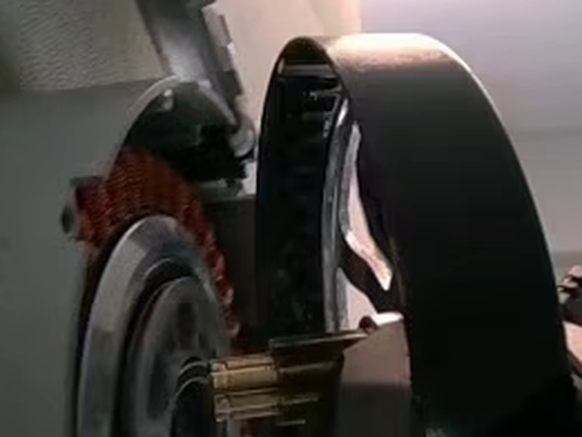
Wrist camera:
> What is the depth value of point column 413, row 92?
approx. 9.0 centimetres
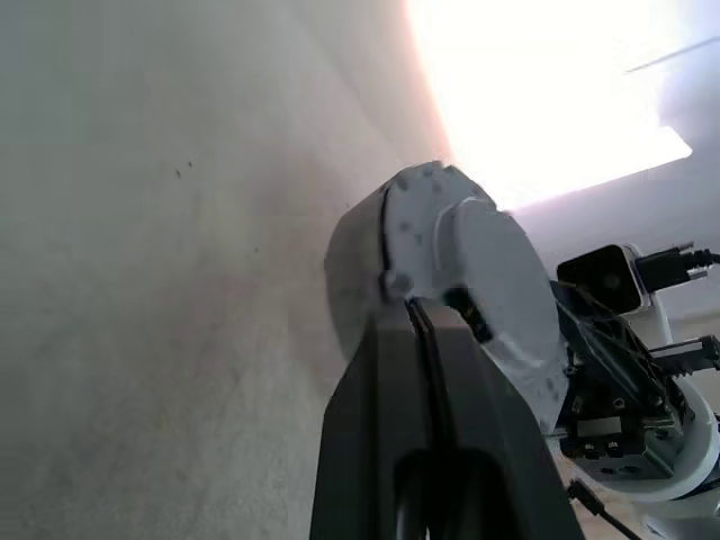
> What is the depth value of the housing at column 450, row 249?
approx. 12.6 centimetres
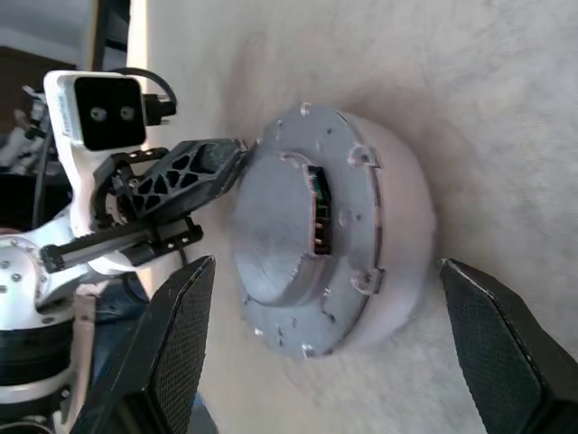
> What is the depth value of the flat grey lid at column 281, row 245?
approx. 12.3 centimetres
